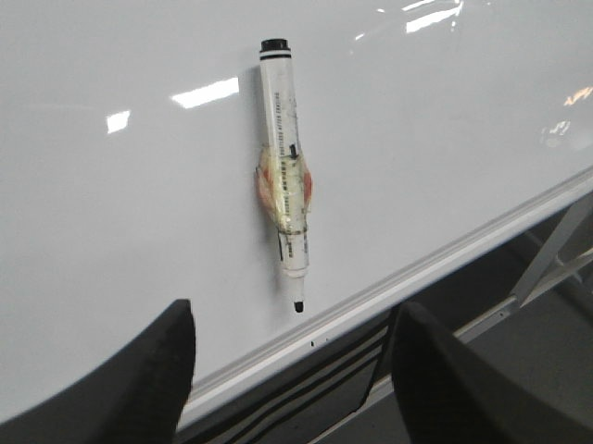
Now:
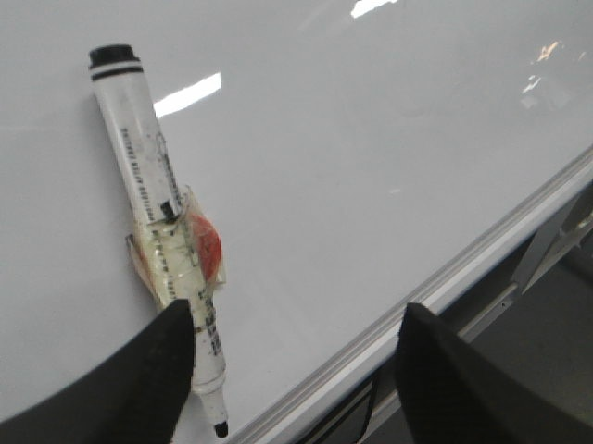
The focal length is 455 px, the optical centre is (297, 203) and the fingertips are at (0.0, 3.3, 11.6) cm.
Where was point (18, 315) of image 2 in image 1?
[187, 205]
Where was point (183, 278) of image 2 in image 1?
[294, 196]
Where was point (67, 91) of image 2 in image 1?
[236, 63]
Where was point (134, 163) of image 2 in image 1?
[279, 116]
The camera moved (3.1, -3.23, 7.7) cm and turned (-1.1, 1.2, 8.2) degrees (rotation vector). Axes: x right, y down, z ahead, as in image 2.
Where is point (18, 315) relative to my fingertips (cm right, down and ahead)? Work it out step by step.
Same point in image 1: (187, 205)
Lens distortion: small
With the camera's turn undone = (187, 205) rotated by (1.1, -1.2, -8.2) degrees = (178, 213)
Shift in x = 178 − 18 = 160 px
Pixels from centre = 178 − 297 = -119 px
Depth = (focal length × move right − pixels from centre × move ahead) / shift = (455 × 3.1 − (-119) × 7.7) / 160 = (1410.5 − (-916.3)) / 160 = 2326.8 / 160 = 14.5 cm
Right of the camera ≈ -8.7 cm
Down from the camera ≈ 3.6 cm
From the fingertips = (right, down, depth) − fingertips = (-8.7, 3.6, 14.5) − (0.0, 3.3, 11.6) = (-8.7, 0.3, 2.9) cm
Is that point where the fingertips would close? no
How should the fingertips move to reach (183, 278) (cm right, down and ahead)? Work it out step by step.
Same point in image 1: (294, 196)
Lens distortion: small
With the camera's turn undone = (294, 196) rotated by (1.1, -1.2, -8.2) degrees = (283, 188)
Shift in x = 283 − 183 = 100 px
Pixels from centre = 283 − 297 = -14 px
Depth = (focal length × move right − pixels from centre × move ahead) / shift = (455 × 3.1 − (-14) × 7.7) / 100 = (1410.5 − (-107.8)) / 100 = 1518.3 / 100 = 15.2 cm
Right of the camera = (x − centre x) × depth / focal length = (183 − 297) × 15.2 / 455 = -3.8 cm
Down from the camera = (y − centre y) × depth / focal length = (278 − 203) × 15.2 / 455 = 2.5 cm
From the fingertips = (right, down, depth) − fingertips = (-3.8, 2.5, 15.2) − (0.0, 3.3, 11.6) = (-3.8, -0.8, 3.6) cm
Is that point where the fingertips would close? no
